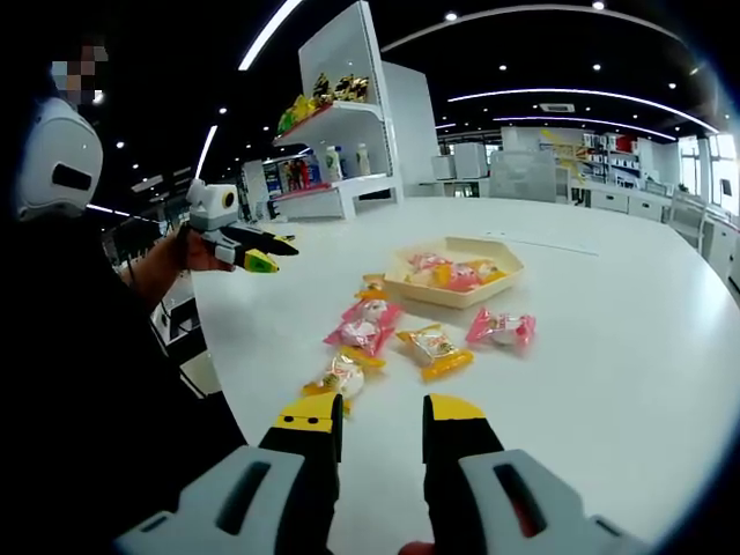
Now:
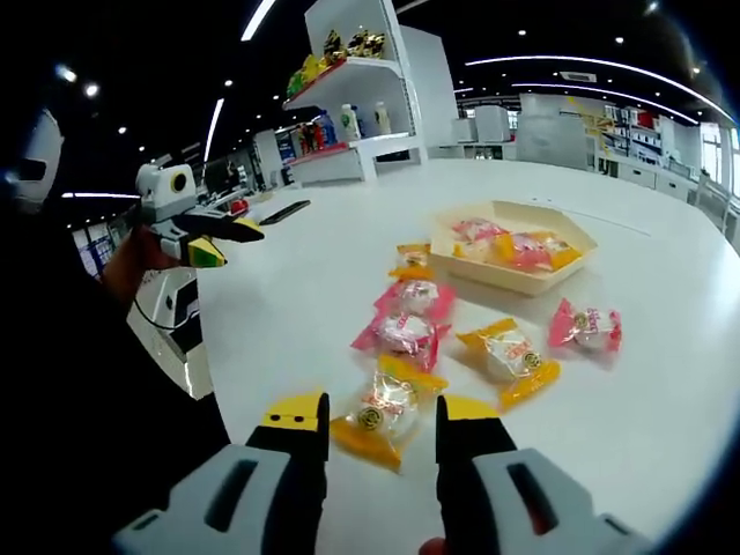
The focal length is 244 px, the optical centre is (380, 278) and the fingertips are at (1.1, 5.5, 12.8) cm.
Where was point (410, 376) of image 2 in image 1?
[359, 357]
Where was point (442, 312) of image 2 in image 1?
[388, 320]
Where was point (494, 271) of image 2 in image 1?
[428, 290]
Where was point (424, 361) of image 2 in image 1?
[371, 350]
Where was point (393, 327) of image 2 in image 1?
[351, 328]
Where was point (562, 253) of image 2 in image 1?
[491, 276]
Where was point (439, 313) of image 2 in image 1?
[386, 320]
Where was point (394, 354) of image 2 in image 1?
[353, 347]
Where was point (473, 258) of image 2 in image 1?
[418, 282]
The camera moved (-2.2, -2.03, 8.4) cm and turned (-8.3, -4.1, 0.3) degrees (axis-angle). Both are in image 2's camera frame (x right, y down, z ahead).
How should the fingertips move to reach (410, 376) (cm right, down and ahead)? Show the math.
Match in image 1: (359, 357)
Lens distortion: small
With the camera's turn undone = (359, 357) rotated by (8.3, 4.1, -0.3) degrees = (377, 319)
Shift in y = 319 - 376 = -57 px
Pixels from centre = 319 - 278 = 41 px
Depth = (focal length × move down - pixels from centre × move ahead) / shift = (244 × (-2.03) - 41 × 8.4) / (-57) = (-495.32 - 344.4) / (-57) = -839.72 / (-57) = 14.7 cm
Right of the camera ≈ 1.9 cm
Down from the camera ≈ 6.3 cm
Offset = (right, down, depth) - fingertips = (1.9, 6.3, 14.7) - (1.1, 5.5, 12.8) = (0.8, 0.8, 1.9) cm
If I closed now, would that point be between the fingertips? no
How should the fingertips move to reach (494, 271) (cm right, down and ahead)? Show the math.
Match in image 1: (428, 290)
Lens distortion: too large to triangulate
Depth by eye ≈ 19.9 cm
Right of the camera ≈ 10.0 cm
Down from the camera ≈ -0.6 cm
Offset = (right, down, depth) - fingertips = (10.0, -0.6, 19.9) - (1.1, 5.5, 12.8) = (8.9, -6.1, 7.1) cm
If I closed now, would that point be between the fingertips? no
